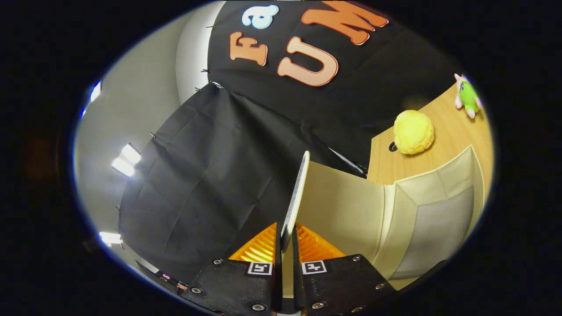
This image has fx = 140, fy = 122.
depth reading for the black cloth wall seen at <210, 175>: 31.3 in
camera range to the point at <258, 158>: 33.3 in
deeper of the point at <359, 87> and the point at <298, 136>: the point at <298, 136>
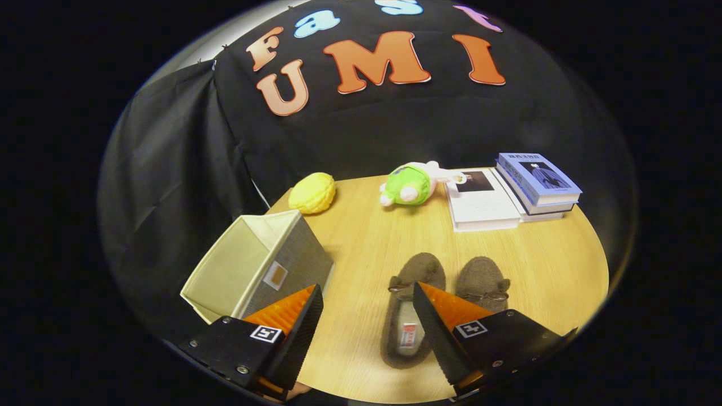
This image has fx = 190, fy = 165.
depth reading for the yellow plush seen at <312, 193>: 21.8 in
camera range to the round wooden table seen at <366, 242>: 16.9 in
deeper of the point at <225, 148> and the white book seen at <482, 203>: the point at <225, 148>
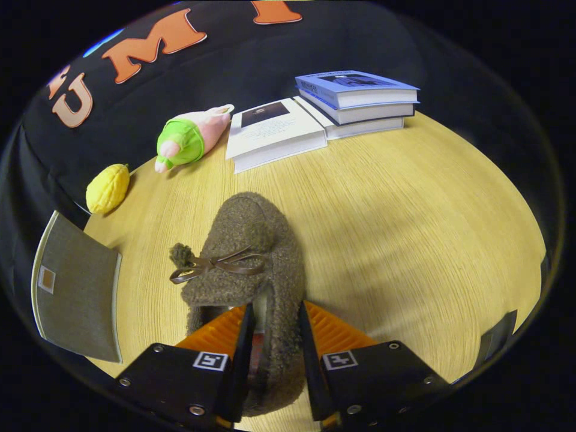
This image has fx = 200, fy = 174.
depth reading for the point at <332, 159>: 11.1 in
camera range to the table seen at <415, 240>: 6.8 in
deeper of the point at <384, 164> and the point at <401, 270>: the point at <384, 164>
